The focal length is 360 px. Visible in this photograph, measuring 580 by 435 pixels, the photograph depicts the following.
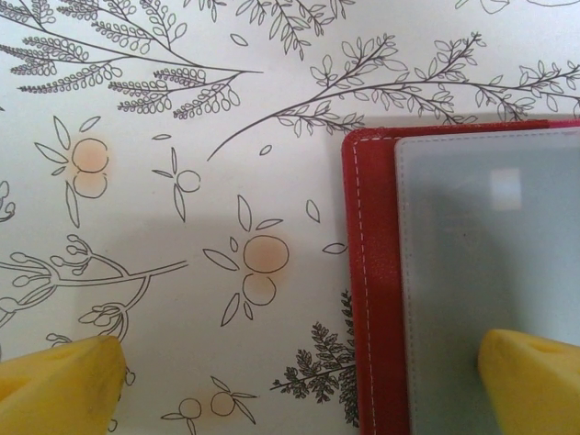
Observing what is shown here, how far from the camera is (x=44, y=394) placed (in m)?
0.07

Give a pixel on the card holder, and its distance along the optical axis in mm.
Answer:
(373, 274), 94 mm

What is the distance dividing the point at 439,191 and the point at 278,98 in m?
0.05

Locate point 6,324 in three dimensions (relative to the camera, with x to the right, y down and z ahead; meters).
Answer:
(-0.080, 0.030, 0.100)

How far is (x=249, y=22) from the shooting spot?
106mm

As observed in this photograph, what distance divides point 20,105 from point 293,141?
8.0 cm

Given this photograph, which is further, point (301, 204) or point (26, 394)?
point (301, 204)

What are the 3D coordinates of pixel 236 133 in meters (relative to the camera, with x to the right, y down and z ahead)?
(-0.015, -0.024, 0.104)

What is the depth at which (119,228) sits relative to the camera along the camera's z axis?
0.335 ft

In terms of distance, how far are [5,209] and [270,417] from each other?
9.6 cm

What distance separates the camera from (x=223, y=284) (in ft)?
0.33

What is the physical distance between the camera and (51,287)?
0.10 metres

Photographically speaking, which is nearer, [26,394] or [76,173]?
[26,394]

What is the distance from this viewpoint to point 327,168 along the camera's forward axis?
0.10m

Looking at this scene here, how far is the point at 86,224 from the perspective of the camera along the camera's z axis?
0.10 m

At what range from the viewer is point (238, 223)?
0.335 ft

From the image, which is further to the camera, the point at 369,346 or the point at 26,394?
the point at 369,346

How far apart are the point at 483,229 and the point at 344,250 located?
37 millimetres
